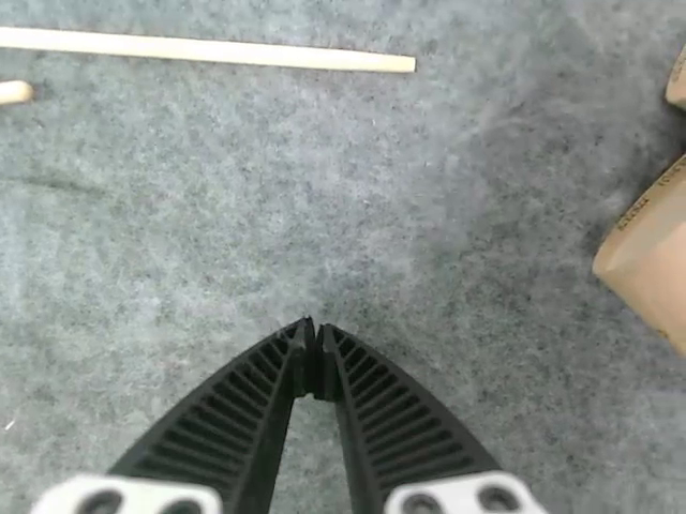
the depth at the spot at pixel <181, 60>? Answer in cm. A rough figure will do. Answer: 15
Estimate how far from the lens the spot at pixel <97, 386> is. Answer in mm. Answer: 134
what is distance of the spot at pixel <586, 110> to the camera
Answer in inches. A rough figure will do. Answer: 6
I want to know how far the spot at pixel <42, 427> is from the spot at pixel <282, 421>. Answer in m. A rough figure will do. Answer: 0.08
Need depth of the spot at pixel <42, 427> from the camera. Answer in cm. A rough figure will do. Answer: 13
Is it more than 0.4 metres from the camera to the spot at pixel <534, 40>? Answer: No
